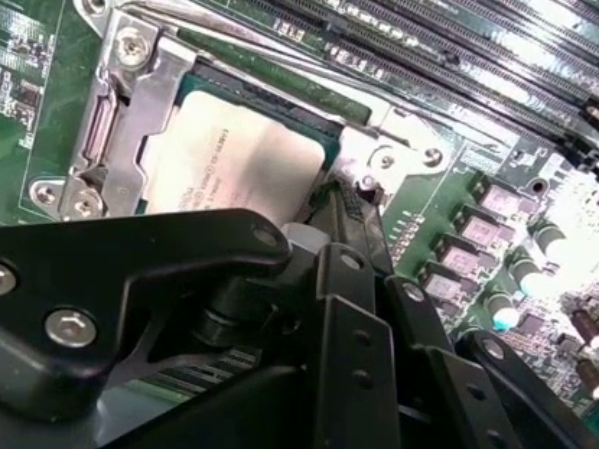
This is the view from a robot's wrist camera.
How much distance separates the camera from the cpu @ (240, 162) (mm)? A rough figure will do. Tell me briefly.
Maybe 152 millimeters.
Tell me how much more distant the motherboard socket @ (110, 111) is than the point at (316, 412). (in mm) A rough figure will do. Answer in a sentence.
It's 75 millimeters farther away.
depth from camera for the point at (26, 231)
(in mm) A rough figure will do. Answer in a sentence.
I'd say 85 millimeters.
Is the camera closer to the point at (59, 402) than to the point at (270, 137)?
Yes.
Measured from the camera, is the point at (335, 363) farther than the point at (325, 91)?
No.
